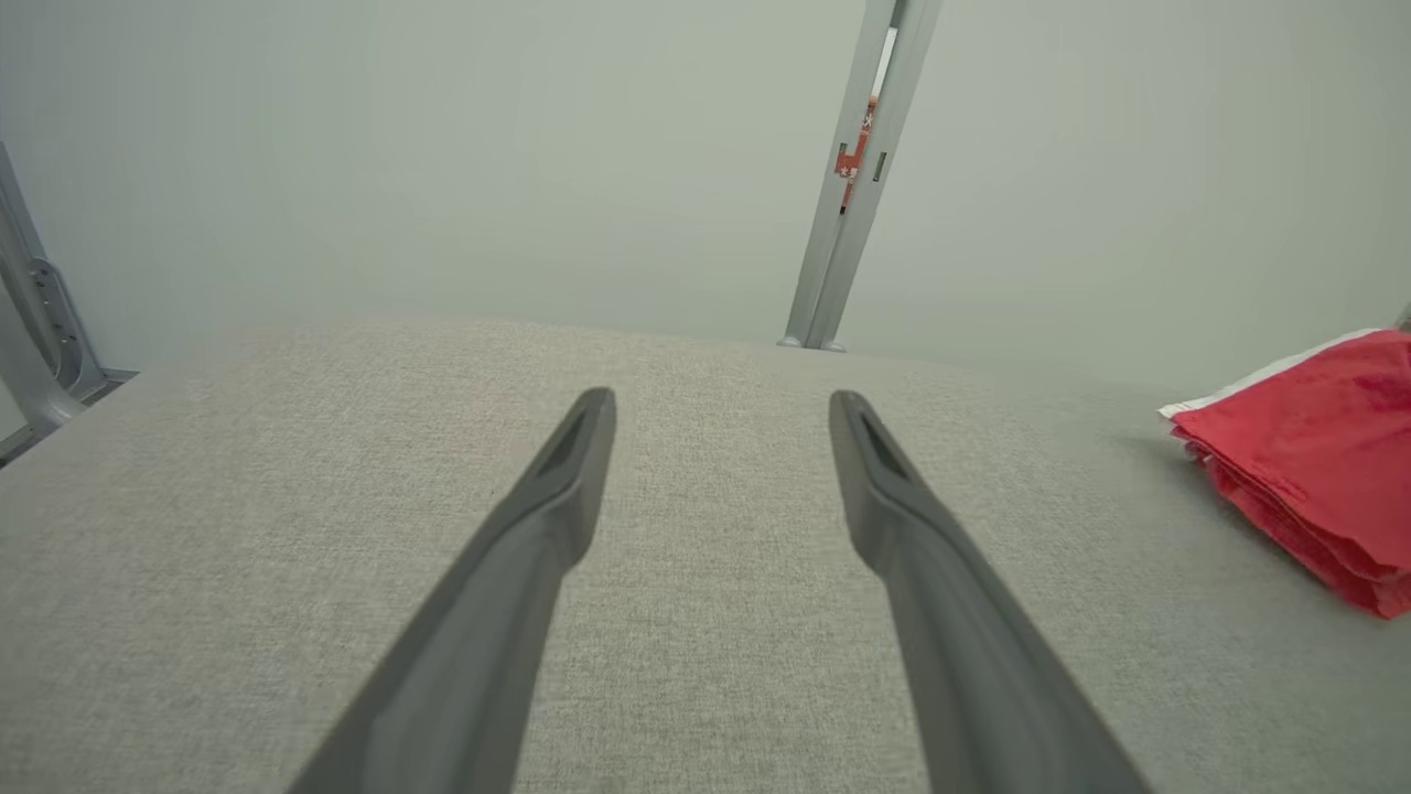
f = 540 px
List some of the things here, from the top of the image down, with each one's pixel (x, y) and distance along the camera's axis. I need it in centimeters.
1. grey metal frame: [915, 24], 58.3 cm
2. grey metal frame: [827, 220], 69.0 cm

